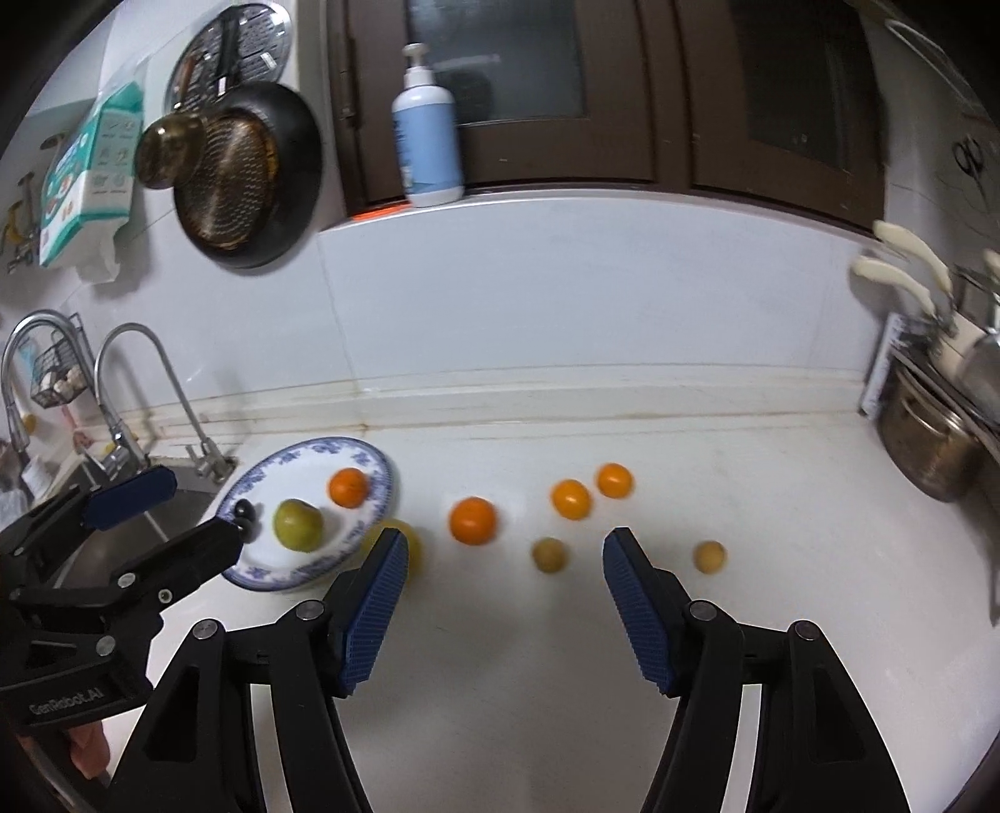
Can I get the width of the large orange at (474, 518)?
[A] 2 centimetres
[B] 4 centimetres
[B] 4 centimetres

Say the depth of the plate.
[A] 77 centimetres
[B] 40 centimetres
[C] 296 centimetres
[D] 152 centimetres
[B] 40 centimetres

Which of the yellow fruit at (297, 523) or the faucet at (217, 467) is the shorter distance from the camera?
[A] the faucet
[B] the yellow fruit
[B] the yellow fruit

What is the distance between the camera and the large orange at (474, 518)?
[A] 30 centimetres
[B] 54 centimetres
[A] 30 centimetres

